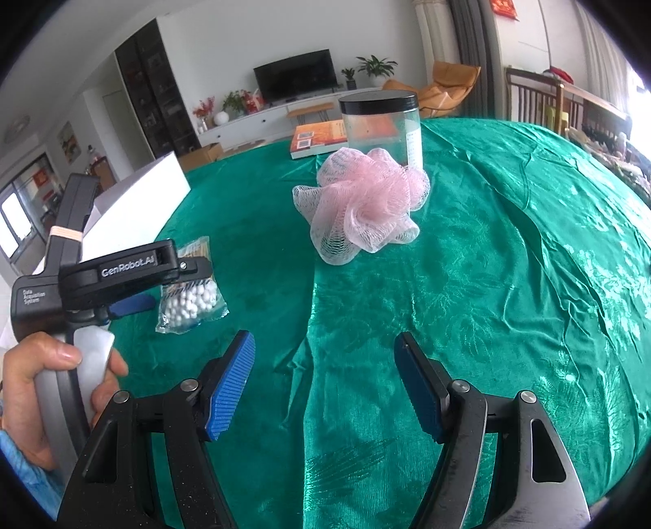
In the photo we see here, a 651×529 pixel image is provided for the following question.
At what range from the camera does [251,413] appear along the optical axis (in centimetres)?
13.6

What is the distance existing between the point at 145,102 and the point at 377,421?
150.23 inches

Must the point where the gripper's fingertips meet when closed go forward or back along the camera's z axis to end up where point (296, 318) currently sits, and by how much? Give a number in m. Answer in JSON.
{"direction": "forward", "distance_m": 0.054}

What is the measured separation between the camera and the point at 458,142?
1.201 feet

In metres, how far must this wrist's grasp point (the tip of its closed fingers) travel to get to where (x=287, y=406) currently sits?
0.052

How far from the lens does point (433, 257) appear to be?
193 millimetres

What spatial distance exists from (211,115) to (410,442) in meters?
3.373

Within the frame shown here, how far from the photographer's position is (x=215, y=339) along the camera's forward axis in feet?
0.606

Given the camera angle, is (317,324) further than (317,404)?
Yes

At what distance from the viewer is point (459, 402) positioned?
0.063 m

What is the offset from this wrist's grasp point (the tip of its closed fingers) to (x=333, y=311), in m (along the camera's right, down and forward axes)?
(0.007, -0.006, 0.051)

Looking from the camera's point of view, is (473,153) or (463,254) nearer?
(463,254)

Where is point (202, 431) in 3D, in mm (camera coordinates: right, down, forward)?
(-35, 47, 56)

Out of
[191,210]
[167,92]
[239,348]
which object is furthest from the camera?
[167,92]

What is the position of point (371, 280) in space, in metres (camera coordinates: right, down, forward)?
(0.038, 0.008, 0.192)

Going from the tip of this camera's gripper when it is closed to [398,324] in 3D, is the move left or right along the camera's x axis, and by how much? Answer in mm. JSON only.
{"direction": "right", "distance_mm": 49}

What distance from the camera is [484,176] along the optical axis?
0.264m

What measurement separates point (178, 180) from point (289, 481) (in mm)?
533

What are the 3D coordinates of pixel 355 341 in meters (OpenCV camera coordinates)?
(0.022, 0.047, 0.159)

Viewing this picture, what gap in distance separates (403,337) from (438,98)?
1.898m

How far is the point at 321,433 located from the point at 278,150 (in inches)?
20.89

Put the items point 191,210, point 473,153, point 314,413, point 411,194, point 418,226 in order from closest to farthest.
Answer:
point 314,413 < point 411,194 < point 418,226 < point 473,153 < point 191,210

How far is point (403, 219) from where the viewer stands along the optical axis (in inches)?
7.18

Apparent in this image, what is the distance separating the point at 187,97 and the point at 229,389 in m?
3.404

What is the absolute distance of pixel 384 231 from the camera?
0.185m

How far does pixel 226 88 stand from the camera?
7.342ft

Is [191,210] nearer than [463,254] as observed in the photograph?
No
